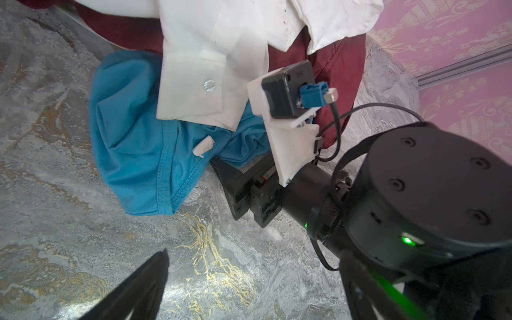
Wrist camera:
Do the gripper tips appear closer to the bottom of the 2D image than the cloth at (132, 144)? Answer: yes
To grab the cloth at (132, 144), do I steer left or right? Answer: left
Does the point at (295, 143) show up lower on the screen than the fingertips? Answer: no
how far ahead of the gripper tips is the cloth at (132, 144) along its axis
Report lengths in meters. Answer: 0.095
